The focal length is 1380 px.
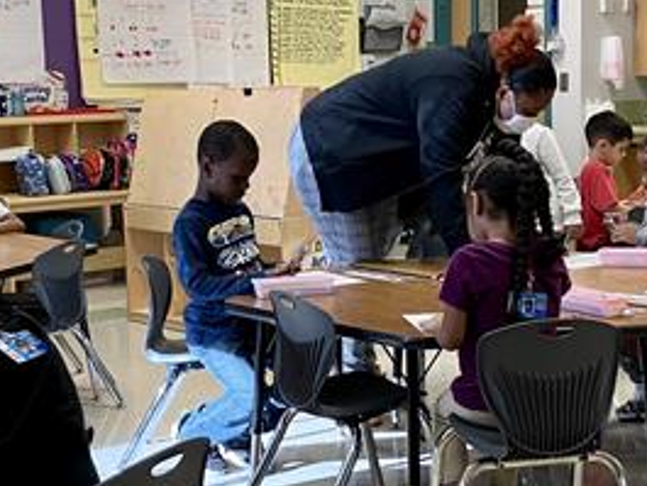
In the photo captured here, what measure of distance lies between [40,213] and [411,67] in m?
4.61

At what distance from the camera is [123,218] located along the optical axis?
27.5 feet

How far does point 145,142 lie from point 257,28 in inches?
97.2

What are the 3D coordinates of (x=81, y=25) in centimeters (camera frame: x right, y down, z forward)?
(-158, -142, 903)

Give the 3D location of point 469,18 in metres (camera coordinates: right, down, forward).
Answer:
(1.14, -1.74, 10.74)

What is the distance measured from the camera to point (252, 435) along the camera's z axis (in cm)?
433

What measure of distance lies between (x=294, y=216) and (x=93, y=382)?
1.32 meters

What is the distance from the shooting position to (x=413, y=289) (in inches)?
164

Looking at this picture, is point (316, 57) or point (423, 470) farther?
point (316, 57)

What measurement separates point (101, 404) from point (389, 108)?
201cm

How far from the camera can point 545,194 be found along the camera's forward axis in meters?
3.47

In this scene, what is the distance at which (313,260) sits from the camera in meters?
5.22

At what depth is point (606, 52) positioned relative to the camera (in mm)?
9774

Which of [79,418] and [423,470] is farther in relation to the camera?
[423,470]

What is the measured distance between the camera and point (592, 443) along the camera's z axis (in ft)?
11.0

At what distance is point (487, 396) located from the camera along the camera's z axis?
3228mm

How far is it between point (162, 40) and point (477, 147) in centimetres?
553

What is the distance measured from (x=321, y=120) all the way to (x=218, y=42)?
5160mm

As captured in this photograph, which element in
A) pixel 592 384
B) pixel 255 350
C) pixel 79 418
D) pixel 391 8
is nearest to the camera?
pixel 79 418

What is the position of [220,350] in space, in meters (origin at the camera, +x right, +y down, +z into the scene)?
(-0.32, 0.34, 4.34)

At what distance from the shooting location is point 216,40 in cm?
967

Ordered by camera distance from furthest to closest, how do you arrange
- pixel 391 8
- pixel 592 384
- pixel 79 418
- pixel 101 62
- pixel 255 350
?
pixel 391 8 → pixel 101 62 → pixel 255 350 → pixel 592 384 → pixel 79 418
